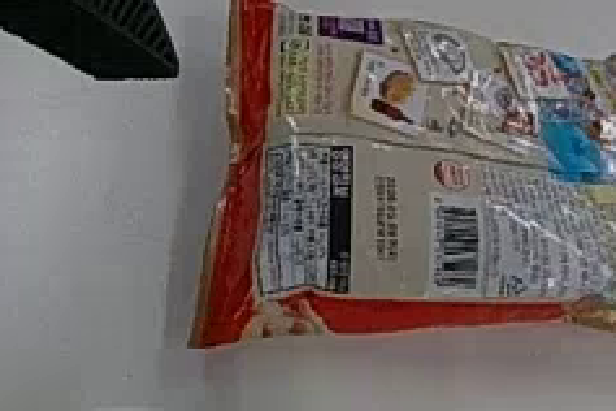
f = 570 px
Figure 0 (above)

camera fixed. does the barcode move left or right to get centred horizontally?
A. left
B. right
A

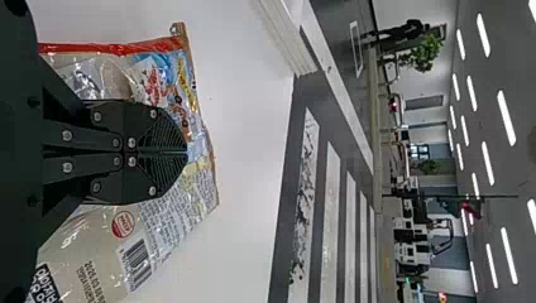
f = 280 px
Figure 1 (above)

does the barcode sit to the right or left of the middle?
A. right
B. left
B

